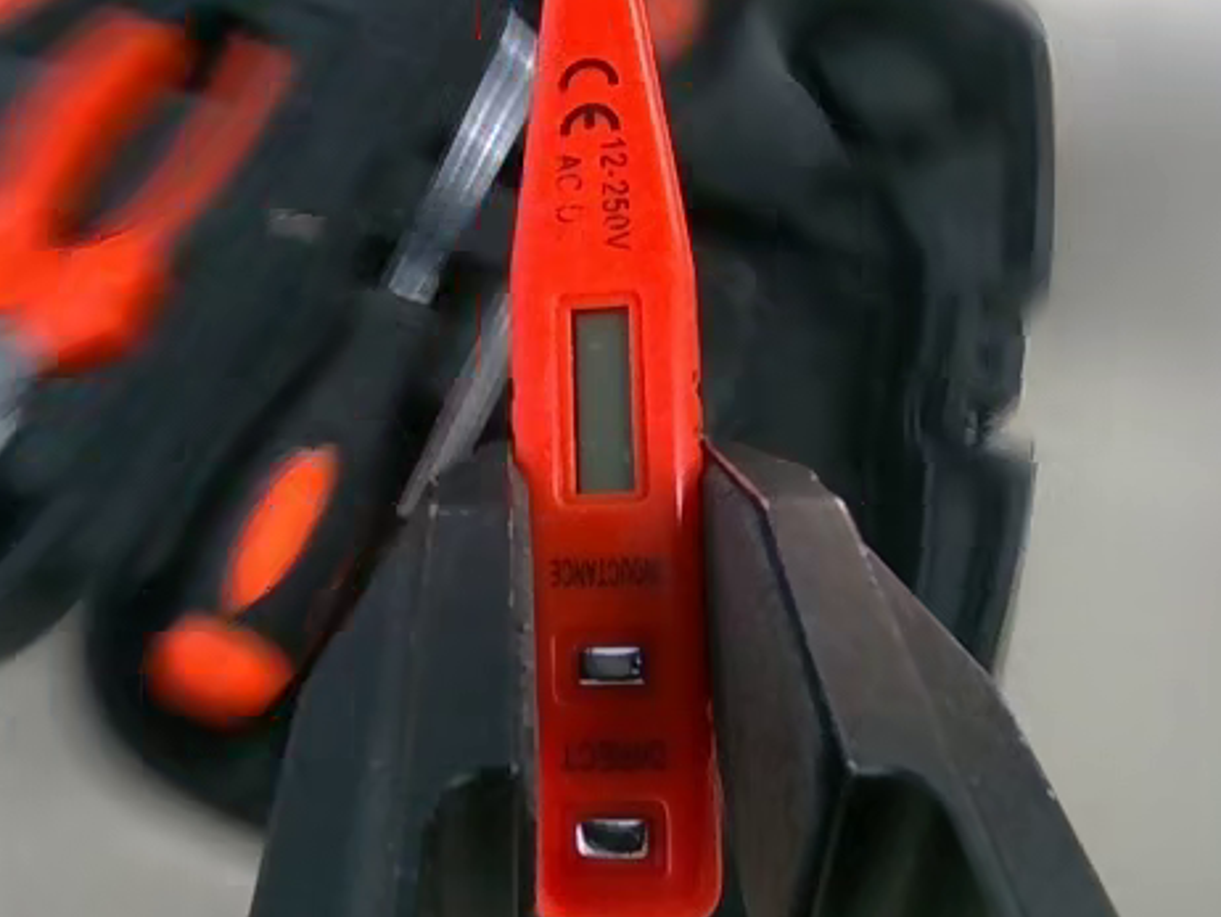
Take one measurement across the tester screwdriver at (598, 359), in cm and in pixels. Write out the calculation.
True size ~ 1.7 cm
Endpoints: (512, 363), (697, 355)
Size in pixels = sqrt((697 - 512)**2 + (363 - 355)**2) = 185 px
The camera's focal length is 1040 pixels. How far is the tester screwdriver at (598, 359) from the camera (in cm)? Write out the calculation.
Depth = focal length * true size / size in pixels = 1040 * 1.7 / 185 = 9.6 cm
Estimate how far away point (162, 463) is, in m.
0.168
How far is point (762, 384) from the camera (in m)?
0.196
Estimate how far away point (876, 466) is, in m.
0.195
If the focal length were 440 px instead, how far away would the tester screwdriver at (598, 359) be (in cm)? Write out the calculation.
Depth = focal length * true size / size in pixels = 440 * 1.7 / 185 = 4.0 cm
